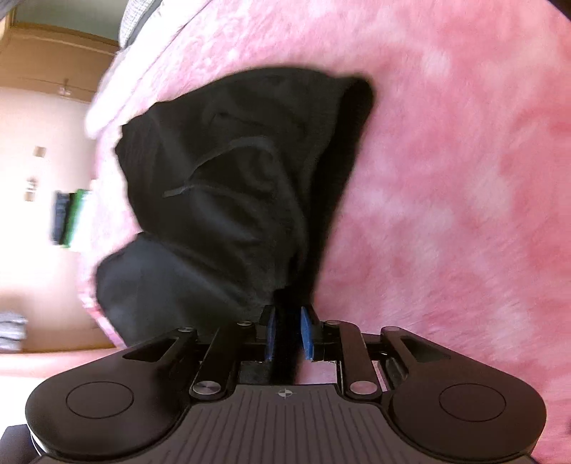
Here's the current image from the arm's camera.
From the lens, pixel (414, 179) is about 0.14 meters away.
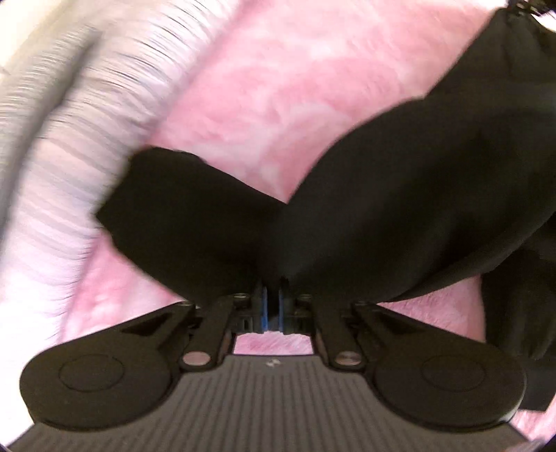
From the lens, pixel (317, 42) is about 0.26 meters away.
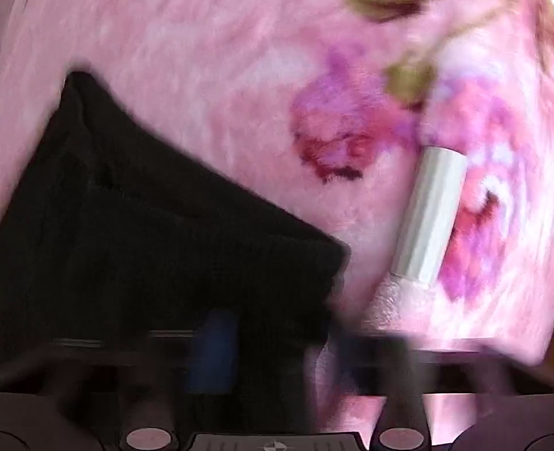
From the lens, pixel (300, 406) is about 0.16 meters away.
